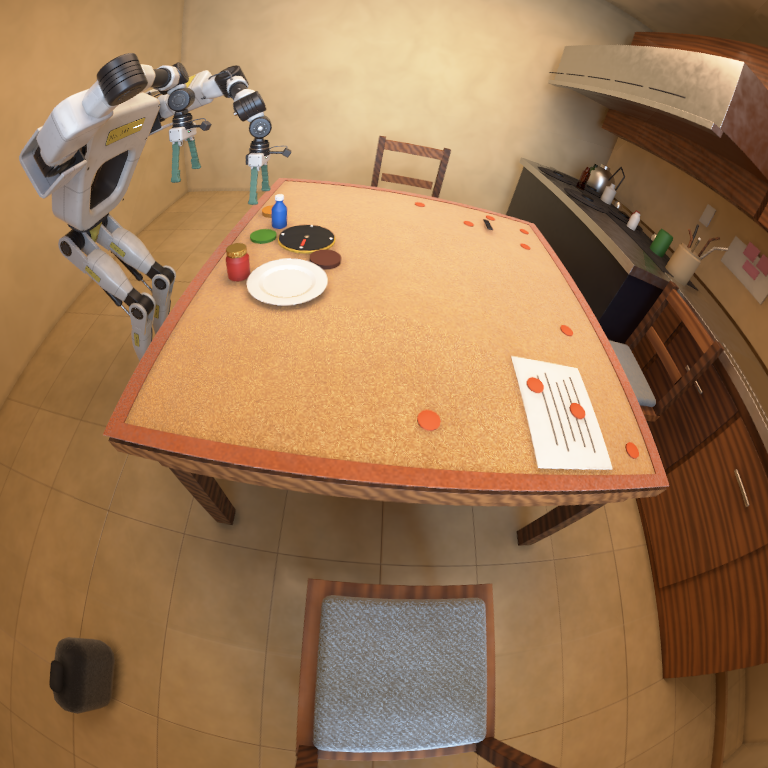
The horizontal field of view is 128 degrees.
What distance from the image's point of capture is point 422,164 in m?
2.994

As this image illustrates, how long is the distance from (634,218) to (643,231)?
14.40 inches

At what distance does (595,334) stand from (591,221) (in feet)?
3.573

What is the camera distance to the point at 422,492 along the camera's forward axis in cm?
65.8

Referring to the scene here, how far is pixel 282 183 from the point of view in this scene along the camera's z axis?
1493mm

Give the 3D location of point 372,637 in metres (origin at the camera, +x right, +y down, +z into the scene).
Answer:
(-0.027, 0.590, 0.652)

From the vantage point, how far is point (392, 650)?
2.089 feet

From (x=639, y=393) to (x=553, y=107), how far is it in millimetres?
2960

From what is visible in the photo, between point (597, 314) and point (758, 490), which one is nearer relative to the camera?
point (758, 490)

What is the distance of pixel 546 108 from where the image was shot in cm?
235.2

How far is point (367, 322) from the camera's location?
35.59 inches

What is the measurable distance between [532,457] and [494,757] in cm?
75.1

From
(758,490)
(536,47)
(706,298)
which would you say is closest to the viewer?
(758,490)

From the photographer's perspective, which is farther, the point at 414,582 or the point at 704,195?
the point at 704,195

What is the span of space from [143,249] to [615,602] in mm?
2741

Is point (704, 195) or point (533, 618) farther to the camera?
point (704, 195)

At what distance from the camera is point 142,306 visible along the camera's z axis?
45.30 inches

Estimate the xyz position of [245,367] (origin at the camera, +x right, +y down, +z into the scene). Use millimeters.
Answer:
(-317, -38, 746)

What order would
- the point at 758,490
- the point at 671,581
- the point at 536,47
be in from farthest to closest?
the point at 536,47 → the point at 671,581 → the point at 758,490

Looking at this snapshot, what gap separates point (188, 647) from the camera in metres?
0.857

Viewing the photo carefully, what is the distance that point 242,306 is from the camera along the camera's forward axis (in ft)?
2.861

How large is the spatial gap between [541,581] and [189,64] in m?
4.860

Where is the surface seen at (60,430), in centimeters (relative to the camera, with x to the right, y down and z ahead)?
(-170.1, 24.5, 123.6)
